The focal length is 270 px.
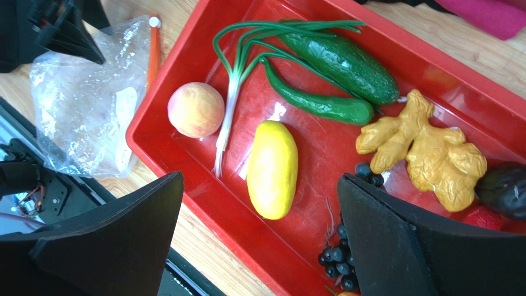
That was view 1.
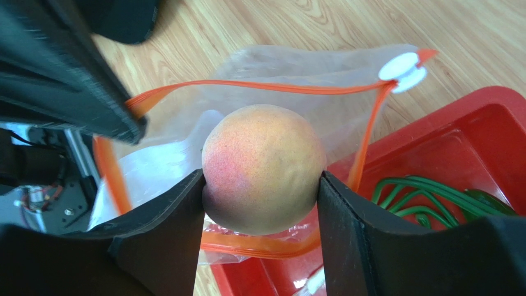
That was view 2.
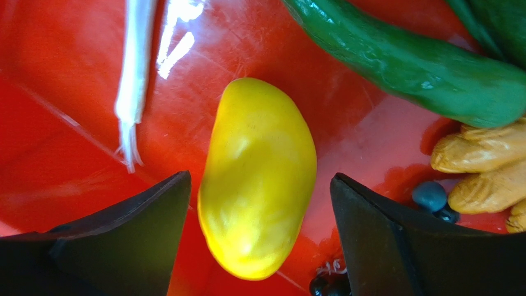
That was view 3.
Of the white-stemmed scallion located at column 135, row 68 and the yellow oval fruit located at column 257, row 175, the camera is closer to the yellow oval fruit.
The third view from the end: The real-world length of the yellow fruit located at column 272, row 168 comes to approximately 0.118 m.
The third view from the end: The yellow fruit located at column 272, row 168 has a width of 0.061 m.
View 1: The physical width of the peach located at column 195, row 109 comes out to 0.074 m.
